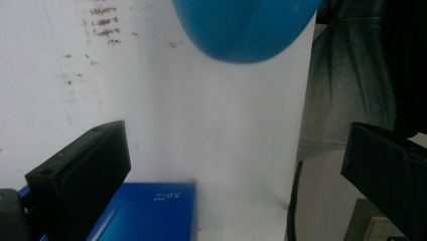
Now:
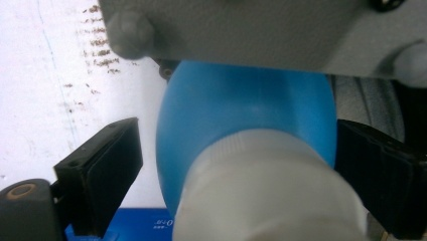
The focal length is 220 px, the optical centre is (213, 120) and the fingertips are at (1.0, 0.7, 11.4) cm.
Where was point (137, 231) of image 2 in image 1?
[138, 203]
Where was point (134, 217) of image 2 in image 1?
[134, 191]
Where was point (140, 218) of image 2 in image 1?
[140, 191]
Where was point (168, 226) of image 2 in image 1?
[168, 198]
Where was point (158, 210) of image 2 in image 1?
[158, 184]
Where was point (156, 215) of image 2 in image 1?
[155, 188]
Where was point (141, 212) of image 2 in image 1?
[141, 186]
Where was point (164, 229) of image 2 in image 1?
[165, 201]
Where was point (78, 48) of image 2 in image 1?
[77, 17]
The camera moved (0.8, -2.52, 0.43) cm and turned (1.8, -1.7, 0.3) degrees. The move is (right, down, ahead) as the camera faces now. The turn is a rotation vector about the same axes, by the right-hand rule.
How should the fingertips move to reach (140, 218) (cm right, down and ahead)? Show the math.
Same point in image 1: (140, 191)
Lens distortion: small
With the camera's turn undone = (140, 191) rotated by (-1.8, 1.7, -0.3) degrees = (147, 198)
Disparity in y = 198 − 218 = -20 px
Pixels from centre = 198 − 120 = 78 px
Depth = (focal length × move down − pixels from centre × move ahead) ÷ disparity = (220 × (-2.52) − 78 × 0.43) ÷ (-20) = (-554.4 − 33.54) ÷ (-20) = -587.94 ÷ (-20) = 29.4 cm
Right of the camera ≈ -9.9 cm
Down from the camera ≈ 13.2 cm
From the fingertips = (right, down, depth) − fingertips = (-9.9, 13.2, 29.4) − (1.0, 0.7, 11.4) = (-10.9, 12.5, 18.0) cm
Between the fingers? no
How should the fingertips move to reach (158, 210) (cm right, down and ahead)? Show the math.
Same point in image 1: (158, 184)
Lens distortion: small
With the camera's turn undone = (158, 184) rotated by (-1.8, 1.7, -0.3) degrees = (165, 191)
Disparity in y = 191 − 210 = -19 px
Pixels from centre = 191 − 120 = 71 px
Depth = (focal length × move down − pixels from centre × move ahead) ÷ disparity = (220 × (-2.52) − 71 × 0.43) ÷ (-19) = (-554.4 − 30.53) ÷ (-19) = -584.93 ÷ (-19) = 30.8 cm
Right of the camera ≈ -7.8 cm
Down from the camera ≈ 12.7 cm
From the fingertips = (right, down, depth) − fingertips = (-7.8, 12.7, 30.8) − (1.0, 0.7, 11.4) = (-8.8, 12.0, 19.4) cm
Between the fingers? no
